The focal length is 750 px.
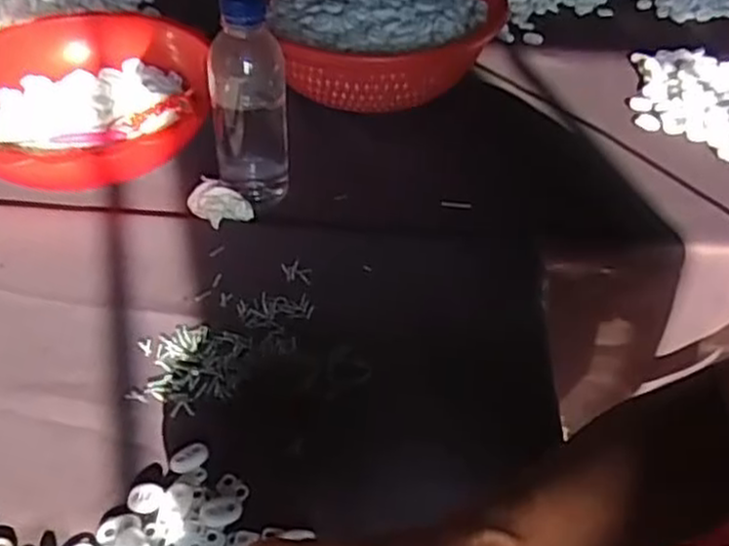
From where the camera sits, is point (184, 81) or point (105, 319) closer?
point (105, 319)

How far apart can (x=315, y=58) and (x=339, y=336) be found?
0.27 meters

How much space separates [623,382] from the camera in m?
0.71

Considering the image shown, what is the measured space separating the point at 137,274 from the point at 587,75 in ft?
1.71

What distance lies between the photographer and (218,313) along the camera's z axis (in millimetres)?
524

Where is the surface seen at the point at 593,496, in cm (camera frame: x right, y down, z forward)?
(10.0, 9.7, 32.6)

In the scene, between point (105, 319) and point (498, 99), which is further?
point (498, 99)

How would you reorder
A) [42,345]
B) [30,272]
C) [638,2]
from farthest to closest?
[638,2] → [30,272] → [42,345]

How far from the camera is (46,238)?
573 mm

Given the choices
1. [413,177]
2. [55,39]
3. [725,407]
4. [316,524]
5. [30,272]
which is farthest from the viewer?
[55,39]

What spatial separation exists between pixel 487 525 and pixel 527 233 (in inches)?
13.77

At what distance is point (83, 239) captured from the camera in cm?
56.7

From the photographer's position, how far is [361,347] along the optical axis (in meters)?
0.51

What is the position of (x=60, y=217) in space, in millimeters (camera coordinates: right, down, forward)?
(-238, -43, 593)

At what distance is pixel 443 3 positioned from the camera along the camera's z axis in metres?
0.72

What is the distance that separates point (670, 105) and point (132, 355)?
0.56 meters

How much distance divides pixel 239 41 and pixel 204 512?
0.32m

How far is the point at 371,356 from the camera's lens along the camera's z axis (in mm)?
504

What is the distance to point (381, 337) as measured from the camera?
20.82 inches

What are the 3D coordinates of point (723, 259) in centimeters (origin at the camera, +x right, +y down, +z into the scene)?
(29.7, -1.1, 61.2)

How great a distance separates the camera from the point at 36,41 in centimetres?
70.5

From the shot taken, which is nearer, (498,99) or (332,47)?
(332,47)

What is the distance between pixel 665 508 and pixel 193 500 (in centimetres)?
24.6
